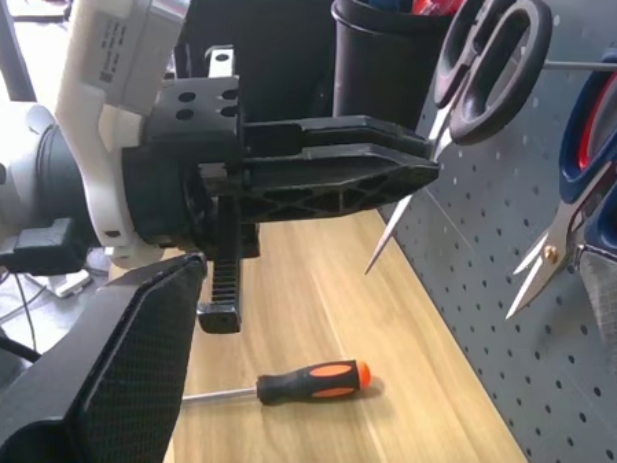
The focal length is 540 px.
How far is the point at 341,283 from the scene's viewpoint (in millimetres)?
542

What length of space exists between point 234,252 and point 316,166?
0.044 m

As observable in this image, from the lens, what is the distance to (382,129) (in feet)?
0.698

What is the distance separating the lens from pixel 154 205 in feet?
0.641

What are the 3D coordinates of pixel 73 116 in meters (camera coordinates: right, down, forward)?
(-0.070, -0.035, 0.165)

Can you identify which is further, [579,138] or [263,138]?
[579,138]

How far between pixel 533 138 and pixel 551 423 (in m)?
0.188

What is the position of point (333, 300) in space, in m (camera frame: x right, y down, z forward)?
(0.024, 0.065, 0.519)

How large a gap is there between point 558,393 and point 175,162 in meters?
0.285

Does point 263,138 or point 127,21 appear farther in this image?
point 263,138

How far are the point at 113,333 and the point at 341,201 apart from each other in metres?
0.145

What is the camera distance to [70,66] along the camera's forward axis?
15.4cm

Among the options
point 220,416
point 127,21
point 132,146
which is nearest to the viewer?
point 127,21

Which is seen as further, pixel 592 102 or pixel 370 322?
pixel 370 322

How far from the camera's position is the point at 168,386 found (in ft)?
0.284

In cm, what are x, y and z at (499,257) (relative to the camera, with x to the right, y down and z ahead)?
(14.0, 1.9, 38.9)

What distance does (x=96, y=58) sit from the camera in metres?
0.152

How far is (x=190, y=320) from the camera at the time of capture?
99 mm

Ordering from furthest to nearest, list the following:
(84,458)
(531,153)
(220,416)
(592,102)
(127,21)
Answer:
(220,416)
(531,153)
(592,102)
(127,21)
(84,458)

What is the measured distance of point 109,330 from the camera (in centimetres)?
7.3

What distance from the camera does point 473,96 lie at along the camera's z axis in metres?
0.191

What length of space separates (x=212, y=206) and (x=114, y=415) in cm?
14.4

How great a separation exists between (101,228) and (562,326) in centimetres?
27.0
